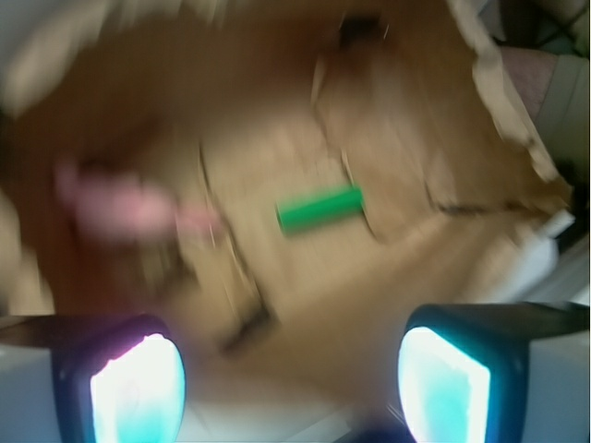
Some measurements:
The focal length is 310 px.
quick q: the spot at (62,245) farther from cam than the spot at (122,262)?
no
What depth would a depth sensor at the camera report for the spot at (247,262), in cm? Reply in plain English.
The camera sees the spot at (247,262) at a depth of 23.8 cm.
What's the z-distance of the spot at (174,279) from the camera, in cm? Reply in plain English.
From the look of it, the spot at (174,279) is 23.3 cm from the camera.
